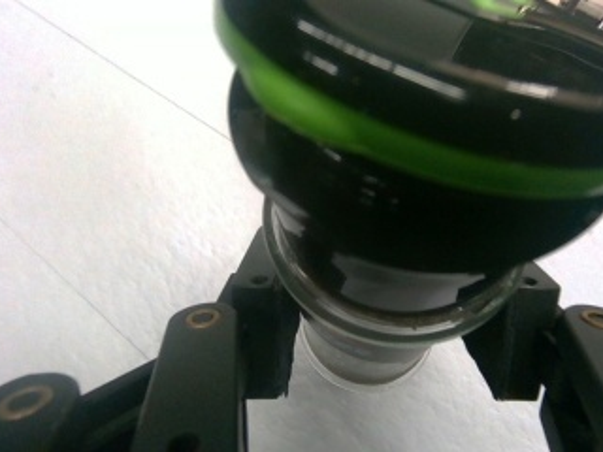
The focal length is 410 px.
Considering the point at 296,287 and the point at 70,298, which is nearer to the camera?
the point at 296,287

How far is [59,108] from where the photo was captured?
0.218 metres

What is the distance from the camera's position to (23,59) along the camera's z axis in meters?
0.238

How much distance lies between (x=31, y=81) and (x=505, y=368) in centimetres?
26.0

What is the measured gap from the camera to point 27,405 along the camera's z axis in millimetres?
56

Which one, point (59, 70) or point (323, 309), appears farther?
point (59, 70)

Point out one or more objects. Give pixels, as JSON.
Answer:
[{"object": "glass jar", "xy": [392, 311]}]

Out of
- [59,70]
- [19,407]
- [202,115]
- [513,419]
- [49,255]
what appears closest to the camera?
[19,407]

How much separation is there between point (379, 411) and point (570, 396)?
88mm

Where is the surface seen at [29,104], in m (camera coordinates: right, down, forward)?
(-0.138, -0.062, 0.221)

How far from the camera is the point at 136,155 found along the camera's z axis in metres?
0.201

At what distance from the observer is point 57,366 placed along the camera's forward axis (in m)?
0.158

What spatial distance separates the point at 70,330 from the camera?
0.164m

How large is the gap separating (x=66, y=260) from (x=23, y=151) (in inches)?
2.68

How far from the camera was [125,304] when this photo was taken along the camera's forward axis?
0.167 meters

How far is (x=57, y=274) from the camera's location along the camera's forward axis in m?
0.175

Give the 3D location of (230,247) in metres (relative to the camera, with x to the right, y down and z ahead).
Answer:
(-0.029, 0.009, 0.174)

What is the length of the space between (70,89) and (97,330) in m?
0.134
